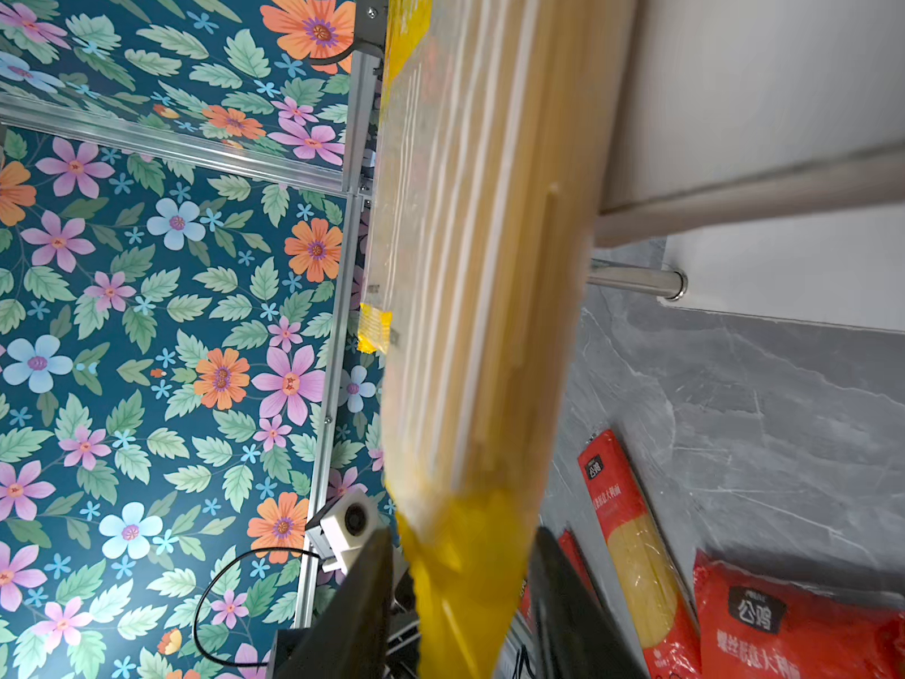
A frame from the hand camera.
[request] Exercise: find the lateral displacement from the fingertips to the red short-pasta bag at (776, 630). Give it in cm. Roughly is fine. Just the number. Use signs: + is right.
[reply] +25
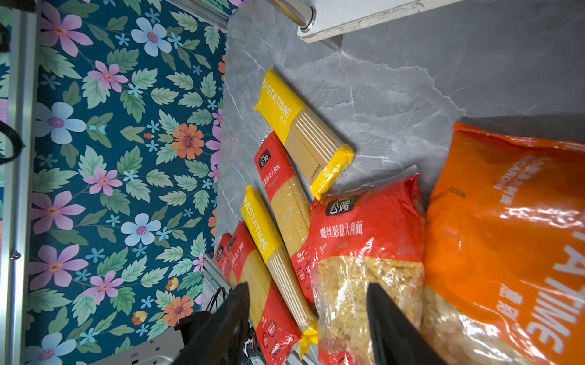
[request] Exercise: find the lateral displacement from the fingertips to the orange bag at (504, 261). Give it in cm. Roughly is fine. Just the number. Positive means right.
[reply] +14
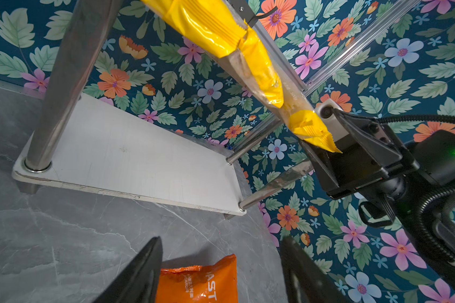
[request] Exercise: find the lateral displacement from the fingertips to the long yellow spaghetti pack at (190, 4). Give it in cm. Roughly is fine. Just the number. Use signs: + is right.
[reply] -2
